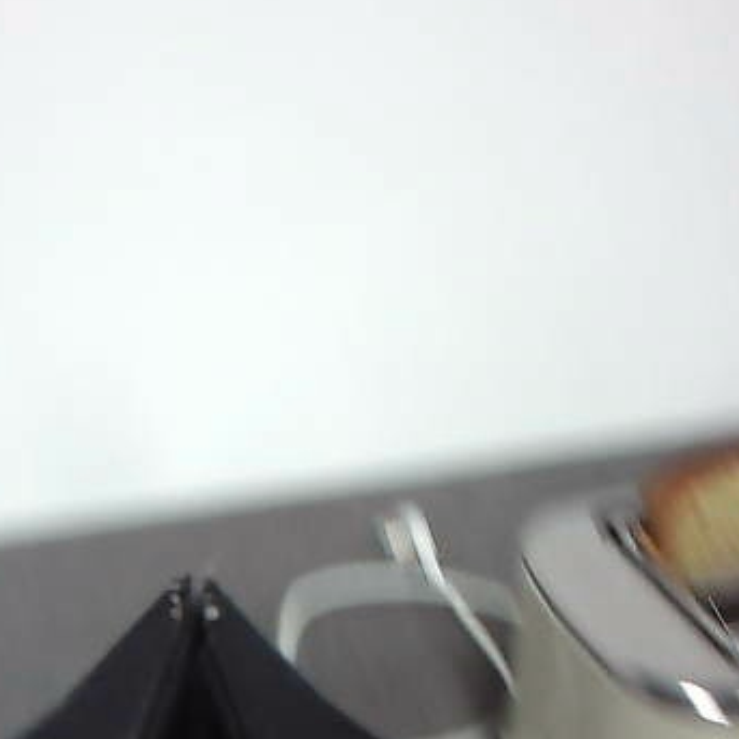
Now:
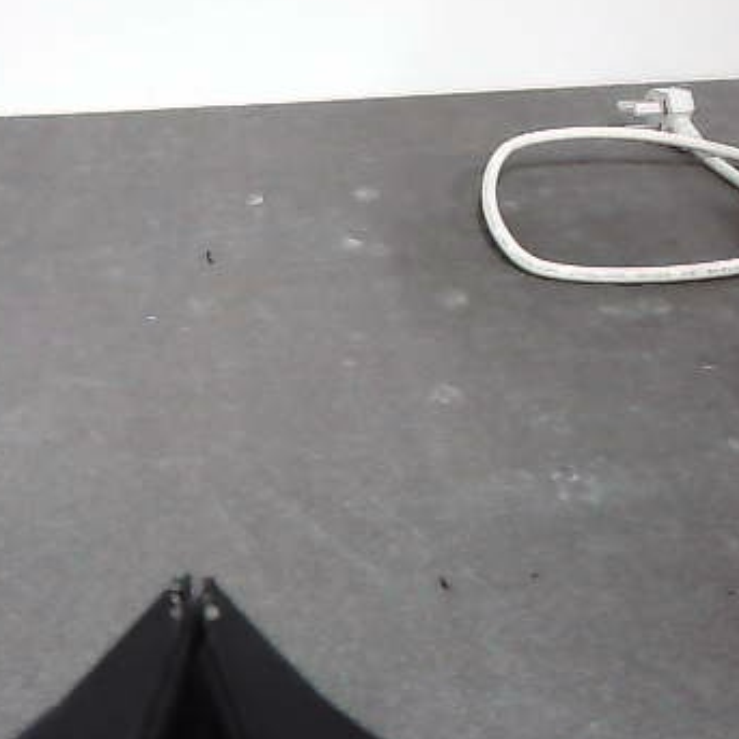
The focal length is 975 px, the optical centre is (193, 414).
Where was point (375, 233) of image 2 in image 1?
hidden
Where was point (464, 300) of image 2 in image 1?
out of view
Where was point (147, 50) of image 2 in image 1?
out of view
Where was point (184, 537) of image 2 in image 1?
out of view
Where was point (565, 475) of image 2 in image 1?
out of view
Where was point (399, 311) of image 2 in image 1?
out of view
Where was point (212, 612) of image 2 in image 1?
on the gripper
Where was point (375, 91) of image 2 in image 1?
[191, 507]
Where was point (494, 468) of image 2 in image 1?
out of view
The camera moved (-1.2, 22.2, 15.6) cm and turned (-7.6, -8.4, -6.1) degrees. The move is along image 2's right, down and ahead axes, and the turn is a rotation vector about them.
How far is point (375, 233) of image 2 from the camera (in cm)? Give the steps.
Match in image 1: hidden, so can't triangulate
Estimated depth ≈ 53.3 cm
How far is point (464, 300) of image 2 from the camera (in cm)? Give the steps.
Match in image 1: out of view, so can't triangulate
Estimated depth ≈ 46.0 cm
